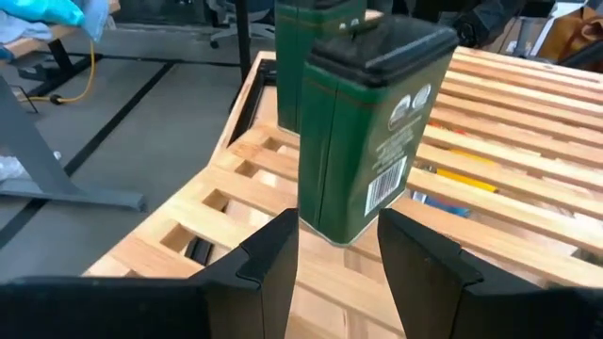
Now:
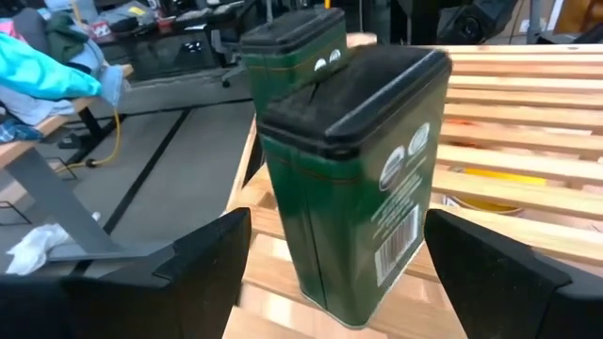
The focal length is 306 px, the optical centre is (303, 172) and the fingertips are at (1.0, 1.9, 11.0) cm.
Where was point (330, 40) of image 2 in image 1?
[354, 9]
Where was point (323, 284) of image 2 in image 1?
[323, 201]
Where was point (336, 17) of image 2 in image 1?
out of view
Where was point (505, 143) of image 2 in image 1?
[481, 133]
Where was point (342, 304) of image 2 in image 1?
[334, 222]
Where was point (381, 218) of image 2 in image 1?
[381, 154]
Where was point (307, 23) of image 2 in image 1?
out of view
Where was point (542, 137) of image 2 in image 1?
[513, 133]
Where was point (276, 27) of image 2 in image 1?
out of view
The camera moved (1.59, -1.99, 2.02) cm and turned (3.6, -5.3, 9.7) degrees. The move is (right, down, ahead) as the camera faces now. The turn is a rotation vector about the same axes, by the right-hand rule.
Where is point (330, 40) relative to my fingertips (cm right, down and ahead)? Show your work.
Match in image 1: (354, 9)
Lens distortion: small
Corrected for the turn = (354, 9) rotated by (-3.6, 5.3, -9.7) degrees = (355, 22)
Parallax in x = 355 - 330 = 25 px
Pixels from centre = 355 - 303 = 52 px
Depth = (focal length * move right - pixels from centre * move ahead) / parallax = (306 * 1.59 - 52 * 2.02) / 25 = (486.54 - 105.04) / 25 = 381.5 / 25 = 15.3 cm
Right of the camera = (x - centre x) * depth / focal length = (330 - 303) * 15.3 / 306 = 1.4 cm
Down from the camera = (y - centre y) * depth / focal length = (40 - 172) * 15.3 / 306 = -6.6 cm
Offset = (right, down, depth) - fingertips = (1.4, -6.6, 15.3) - (1.0, 1.9, 11.0) = (0.4, -8.5, 4.3) cm
If I closed now, would that point be between the fingertips? no
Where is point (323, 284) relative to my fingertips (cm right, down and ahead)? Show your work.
Match in image 1: (323, 201)
Lens distortion: small
Corrected for the turn = (323, 201) rotated by (-3.6, 5.3, -9.7) degrees = (358, 215)
Parallax in y = 215 - 284 = -69 px
Pixels from centre = 215 - 172 = 43 px
Depth = (focal length * move down - pixels from centre * move ahead) / parallax = (306 * (-1.99) - 43 * 2.02) / (-69) = (-608.94 - 86.86) / (-69) = -695.8 / (-69) = 10.1 cm
Right of the camera = (x - centre x) * depth / focal length = (323 - 303) * 10.1 / 306 = 0.7 cm
Down from the camera = (y - centre y) * depth / focal length = (284 - 172) * 10.1 / 306 = 3.7 cm
Offset = (right, down, depth) - fingertips = (0.7, 3.7, 10.1) - (1.0, 1.9, 11.0) = (-0.3, 1.8, -0.9) cm
If I closed now, would that point be between the fingertips? maybe
